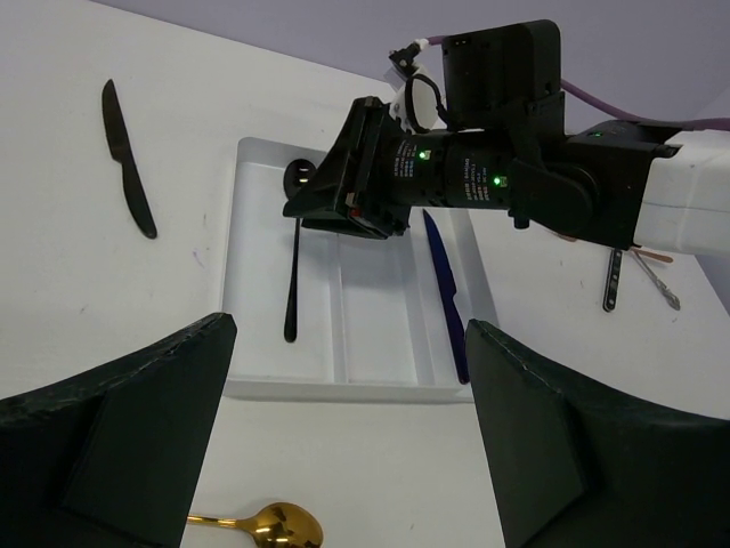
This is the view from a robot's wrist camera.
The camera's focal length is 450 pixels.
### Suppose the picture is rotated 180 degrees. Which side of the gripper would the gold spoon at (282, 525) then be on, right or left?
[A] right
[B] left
[A]

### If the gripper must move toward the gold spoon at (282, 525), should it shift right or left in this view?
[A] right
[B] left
[B]

